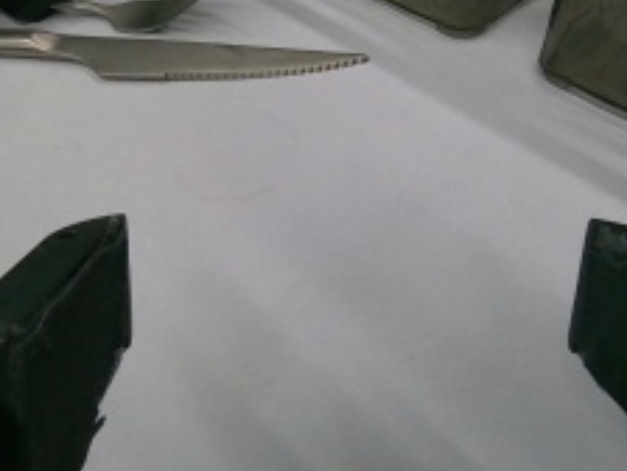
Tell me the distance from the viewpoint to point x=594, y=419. 13.2 centimetres
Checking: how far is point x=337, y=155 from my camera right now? 18.5 centimetres
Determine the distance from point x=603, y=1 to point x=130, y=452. 17.1 centimetres
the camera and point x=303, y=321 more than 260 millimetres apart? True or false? false
